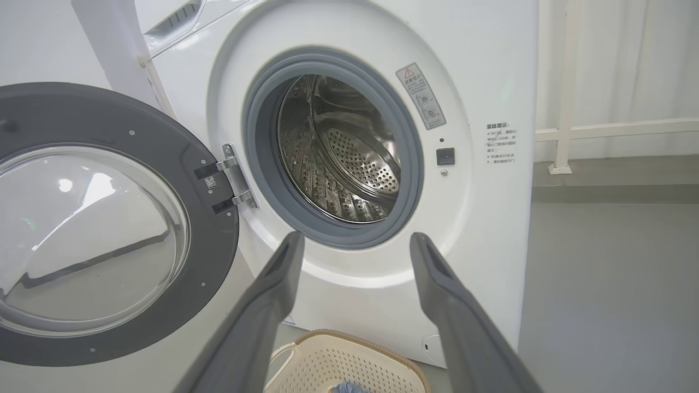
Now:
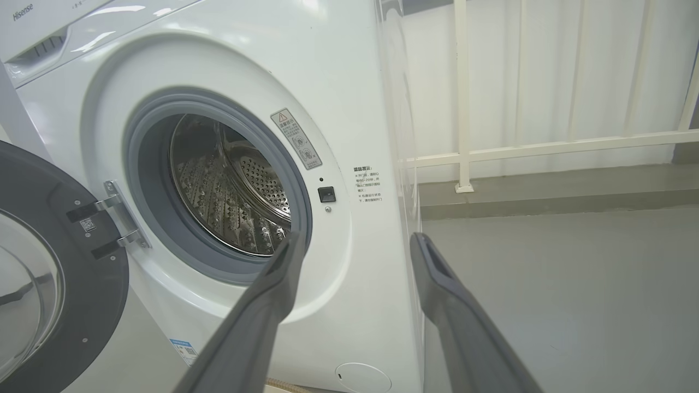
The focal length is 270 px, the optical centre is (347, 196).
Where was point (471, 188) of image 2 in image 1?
[568, 169]
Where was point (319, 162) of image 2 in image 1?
[442, 121]
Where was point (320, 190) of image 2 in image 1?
[438, 151]
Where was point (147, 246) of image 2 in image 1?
[255, 207]
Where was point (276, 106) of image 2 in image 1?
[404, 61]
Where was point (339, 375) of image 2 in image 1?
[426, 346]
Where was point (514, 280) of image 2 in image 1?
[622, 273]
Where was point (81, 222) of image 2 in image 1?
[205, 180]
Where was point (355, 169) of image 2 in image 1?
[488, 126]
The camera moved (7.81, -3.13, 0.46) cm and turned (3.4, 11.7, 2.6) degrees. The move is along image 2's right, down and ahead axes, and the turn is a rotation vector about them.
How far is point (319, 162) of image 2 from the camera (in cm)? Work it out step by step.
In image 1: (442, 121)
Lens distortion: small
Without the rotation = (442, 121) rotated by (-3.4, -11.7, -2.6) degrees = (380, 138)
Shift in x = 380 - 319 = 61 px
Pixels from centre = 380 - 347 = 33 px
Depth = (focal length × move right - pixels from centre × move ahead) / shift = (270 × 7.81 - 33 × 0.46) / 61 = (2108.7 - 15.18) / 61 = 2093.52 / 61 = 34.3 cm
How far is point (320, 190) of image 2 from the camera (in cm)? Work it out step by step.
In image 1: (438, 151)
Lens distortion: small
Without the rotation = (438, 151) rotated by (-3.4, -11.7, -2.6) degrees = (378, 166)
Shift in x = 378 - 320 = 58 px
Pixels from centre = 378 - 347 = 31 px
Depth = (focal length × move right - pixels from centre × move ahead) / shift = (270 × 7.81 - 31 × 0.46) / 58 = (2108.7 - 14.26) / 58 = 2094.44 / 58 = 36.1 cm
